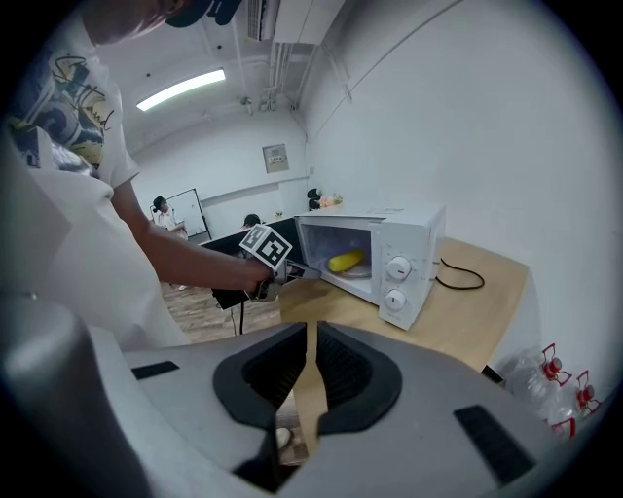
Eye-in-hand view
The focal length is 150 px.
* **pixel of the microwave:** (x=409, y=244)
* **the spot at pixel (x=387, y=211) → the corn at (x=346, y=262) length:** 22.3 cm.
